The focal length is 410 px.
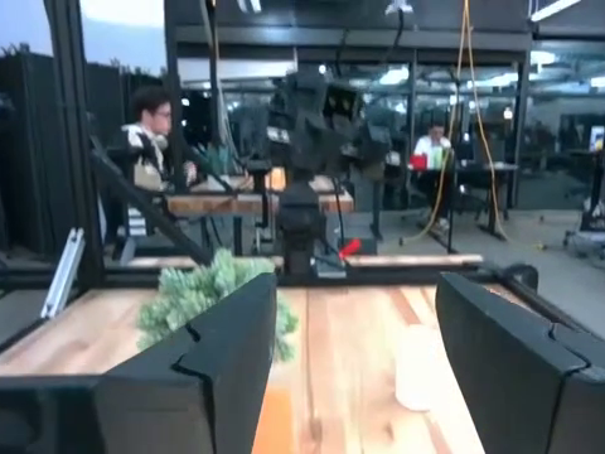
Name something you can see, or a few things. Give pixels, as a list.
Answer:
- person [153, 126]

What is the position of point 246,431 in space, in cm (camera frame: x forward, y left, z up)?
(8.0, 1.1, -4.0)

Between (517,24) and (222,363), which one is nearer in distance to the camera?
(222,363)

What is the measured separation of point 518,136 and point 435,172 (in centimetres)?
126.4

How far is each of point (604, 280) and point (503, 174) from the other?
1724mm

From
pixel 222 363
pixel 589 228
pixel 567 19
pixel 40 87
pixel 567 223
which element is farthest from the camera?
pixel 567 223

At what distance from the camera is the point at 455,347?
93 mm

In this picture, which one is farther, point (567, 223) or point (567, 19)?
point (567, 223)

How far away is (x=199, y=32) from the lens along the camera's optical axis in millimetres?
3745

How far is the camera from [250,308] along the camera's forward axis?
83 mm

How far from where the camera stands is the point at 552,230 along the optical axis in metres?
4.596

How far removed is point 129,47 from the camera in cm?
333.9

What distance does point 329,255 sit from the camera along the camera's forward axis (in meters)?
0.770

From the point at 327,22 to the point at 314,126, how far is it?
4.212 meters

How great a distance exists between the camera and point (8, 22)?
3.242 meters

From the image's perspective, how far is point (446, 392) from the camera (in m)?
0.424

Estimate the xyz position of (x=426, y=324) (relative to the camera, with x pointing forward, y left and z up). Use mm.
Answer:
(579, -178, -140)

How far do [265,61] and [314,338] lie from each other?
4.113 meters
